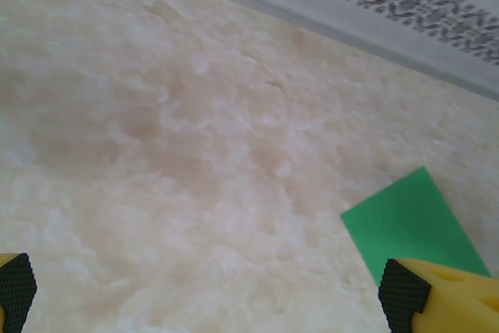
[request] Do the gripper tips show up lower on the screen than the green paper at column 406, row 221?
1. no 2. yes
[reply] 2
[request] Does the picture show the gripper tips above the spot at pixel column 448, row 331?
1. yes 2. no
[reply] 1
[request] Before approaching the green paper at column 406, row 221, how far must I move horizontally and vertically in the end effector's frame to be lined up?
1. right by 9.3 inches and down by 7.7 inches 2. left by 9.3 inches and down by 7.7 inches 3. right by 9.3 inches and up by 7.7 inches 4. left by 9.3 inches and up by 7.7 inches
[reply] 1
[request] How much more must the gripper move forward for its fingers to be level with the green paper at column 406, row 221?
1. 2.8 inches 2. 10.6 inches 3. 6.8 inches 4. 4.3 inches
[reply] 2
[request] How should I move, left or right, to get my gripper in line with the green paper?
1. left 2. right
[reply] 2
